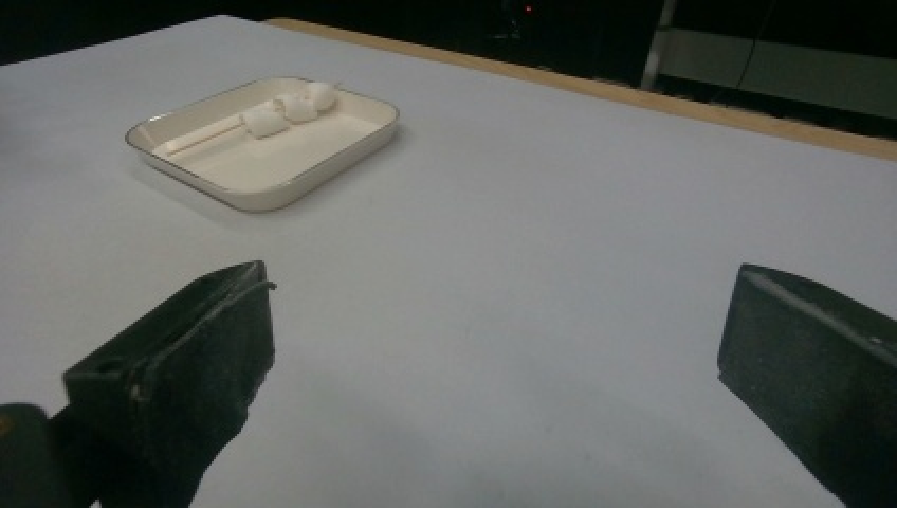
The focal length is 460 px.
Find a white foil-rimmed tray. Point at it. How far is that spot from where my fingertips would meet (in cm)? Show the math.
Where the fingertips would meet: at (484, 280), depth ≈ 11.2 cm
White foil-rimmed tray: at (250, 172), depth ≈ 30.8 cm
Ahead = object depth - fingertip depth = 30.8 - 11.2 = 19.6 cm
Right of the fingertips ≈ -14.1 cm
Down from the fingertips ≈ -6.1 cm
Distance = √(ahead² + right² + down²) = √(19.6² + (-14.1)² + (-6.1)²) = 24.9 cm
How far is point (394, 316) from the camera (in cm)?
21.4
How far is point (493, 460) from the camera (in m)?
0.163
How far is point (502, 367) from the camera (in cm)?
19.3
